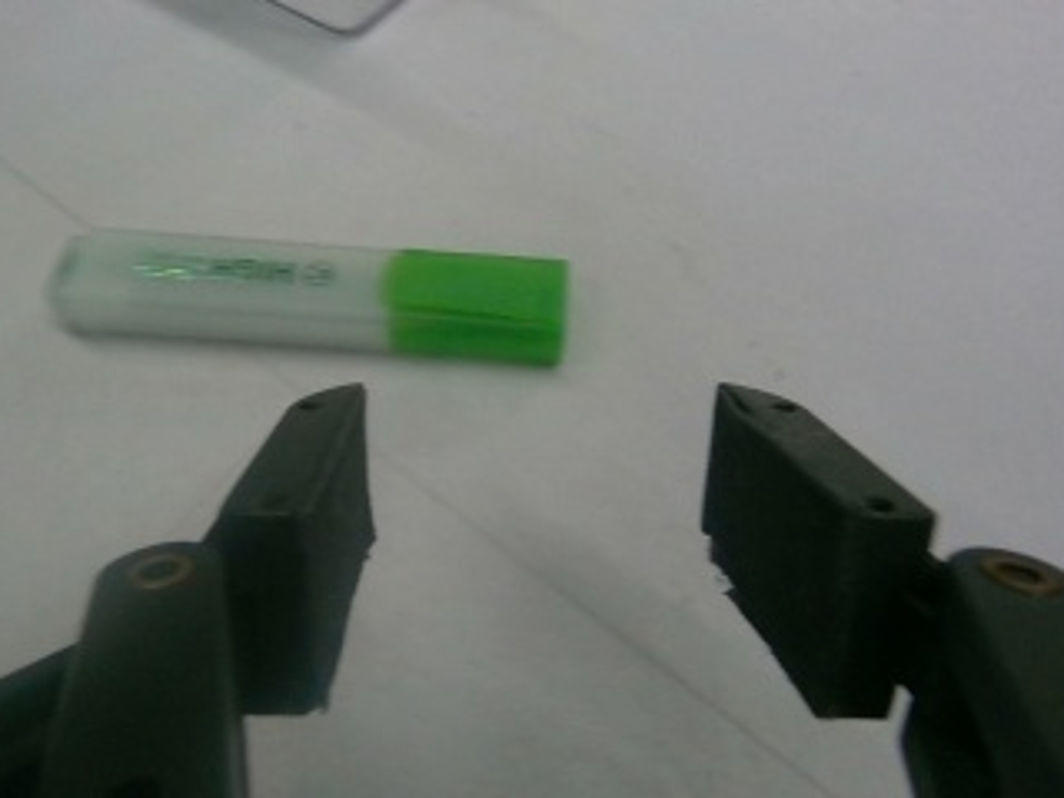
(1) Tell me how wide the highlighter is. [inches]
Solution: 0.9 inches.
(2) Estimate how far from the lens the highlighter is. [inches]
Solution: 6.4 inches.
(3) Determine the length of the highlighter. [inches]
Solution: 4.7 inches.
